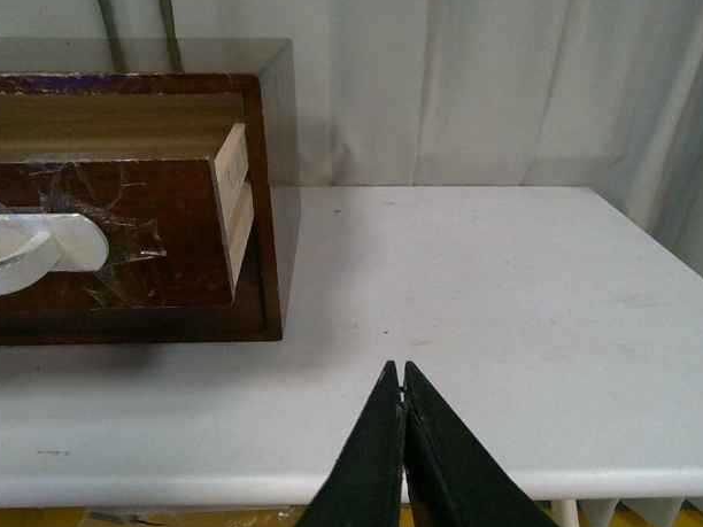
How big is the depth gap between the surface at (686,146) and the surface at (167,162) (metres)? Digits only.
0.452
What's the distance between the surface at (509,401) and the surface at (356,357) (metres)? Digits only.
0.124
As seen in the photo, which lies farther from the camera: the surface at (356,357) or the surface at (169,421)?
surface at (356,357)
Which object lies further away from the lens, the surface at (137,25) or the surface at (509,401)?
surface at (137,25)
From the camera, how far is the surface at (293,334) (metres)? Digits only.
0.408
Calculate the distance from the surface at (686,146) to the surface at (293,334). Answer in metres. Digits only.
0.623
